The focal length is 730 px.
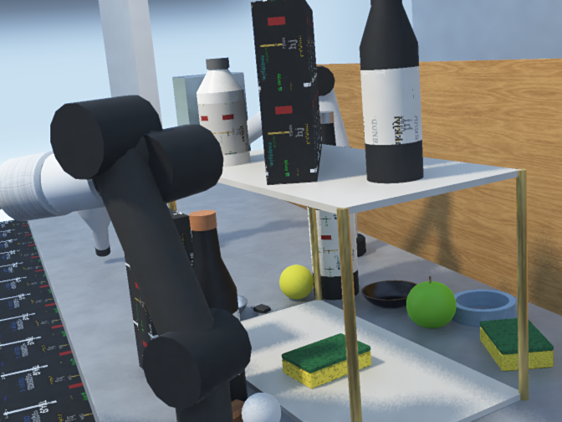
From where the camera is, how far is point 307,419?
0.803 metres

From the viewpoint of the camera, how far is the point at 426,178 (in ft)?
2.483

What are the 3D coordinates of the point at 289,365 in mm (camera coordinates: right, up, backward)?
(11, -190, -902)

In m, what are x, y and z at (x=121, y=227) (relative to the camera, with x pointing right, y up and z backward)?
(-0.132, -0.013, -0.608)

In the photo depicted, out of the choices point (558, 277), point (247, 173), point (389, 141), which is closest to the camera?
point (389, 141)

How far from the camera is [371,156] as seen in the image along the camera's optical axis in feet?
2.475

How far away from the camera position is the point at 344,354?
89.7 centimetres

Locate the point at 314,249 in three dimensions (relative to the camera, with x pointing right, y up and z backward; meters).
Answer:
(0.052, -0.060, -1.156)

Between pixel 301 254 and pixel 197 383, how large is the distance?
88.5 centimetres

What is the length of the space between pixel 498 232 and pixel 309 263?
1.291 ft

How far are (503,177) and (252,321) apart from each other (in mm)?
492

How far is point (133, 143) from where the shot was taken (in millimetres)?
611

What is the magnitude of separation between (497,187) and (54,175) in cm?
99.8

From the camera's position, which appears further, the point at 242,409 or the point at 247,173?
the point at 247,173

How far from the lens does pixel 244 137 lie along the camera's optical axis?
0.955 metres

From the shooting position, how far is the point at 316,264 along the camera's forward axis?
1.161 meters

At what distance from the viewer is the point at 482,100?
1.448 meters

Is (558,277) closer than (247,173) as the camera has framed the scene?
No

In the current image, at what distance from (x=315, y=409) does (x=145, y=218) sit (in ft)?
1.121

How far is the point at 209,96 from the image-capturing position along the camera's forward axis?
931 mm

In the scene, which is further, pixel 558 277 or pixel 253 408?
pixel 558 277

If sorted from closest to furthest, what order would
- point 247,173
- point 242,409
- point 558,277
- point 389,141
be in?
point 389,141, point 242,409, point 247,173, point 558,277

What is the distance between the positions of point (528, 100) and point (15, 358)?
207.3 cm
